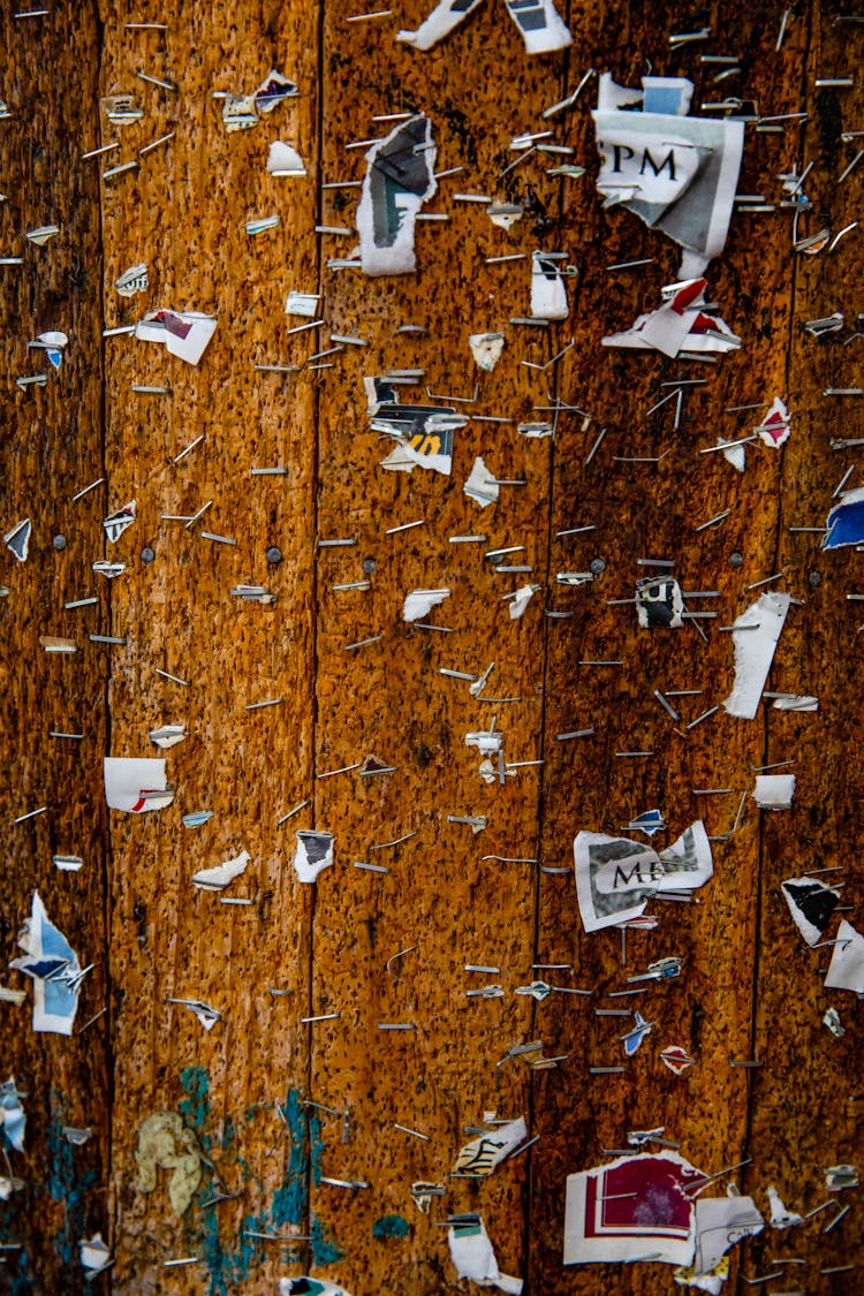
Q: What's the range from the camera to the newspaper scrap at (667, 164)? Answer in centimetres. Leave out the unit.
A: 40.2
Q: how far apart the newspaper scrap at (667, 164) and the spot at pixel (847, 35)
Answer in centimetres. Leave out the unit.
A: 7.6
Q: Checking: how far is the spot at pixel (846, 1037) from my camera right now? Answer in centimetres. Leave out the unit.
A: 43.8
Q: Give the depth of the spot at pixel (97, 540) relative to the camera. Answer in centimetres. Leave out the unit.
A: 42.5
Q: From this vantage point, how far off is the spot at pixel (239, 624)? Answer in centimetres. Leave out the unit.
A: 42.2
